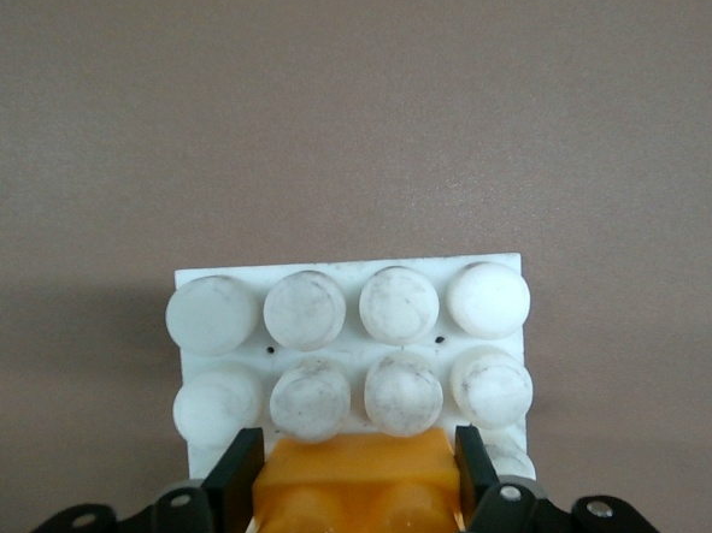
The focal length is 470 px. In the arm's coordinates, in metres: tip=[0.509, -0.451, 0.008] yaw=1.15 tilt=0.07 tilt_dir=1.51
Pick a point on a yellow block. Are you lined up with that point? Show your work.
Yellow block: at (356, 489)
Where the gripper would land: (360, 447)
Offset right in the picture: about -0.001 m
Offset up in the picture: about -0.002 m
Picture right, in the arm's axes = (cos(yaw), sin(yaw)) = (cos(1.15), sin(1.15)) = (0.408, 0.913)
Picture up, in the arm's axes = (-sin(yaw), cos(yaw)) = (-0.913, 0.408)
Move = offset right * picture right + offset up * picture up = -0.001 * (0.408, 0.913) + (-0.002) * (-0.913, 0.408) = (0.001, -0.002) m
Goal = tip + move = (0.509, -0.451) + (0.001, -0.002) = (0.510, -0.453) m
Distance to move = sqrt(0.001^2 + (-0.002)^2) = 0.002 m
Lined up (within 0.02 m)? 0.002 < 0.02, so yes
